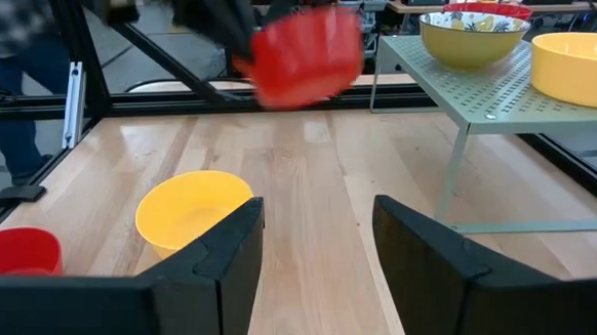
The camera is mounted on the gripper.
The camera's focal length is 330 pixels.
Looking at a transparency of this image from its reverse side, is the yellow bowl located at x=570, y=69 to the right or left?
A: right
B: left
B: left
Suppose you trimmed away the right half of the picture. Would most of the yellow bowl located at x=570, y=69 remain?
A: yes
B: no
B: no
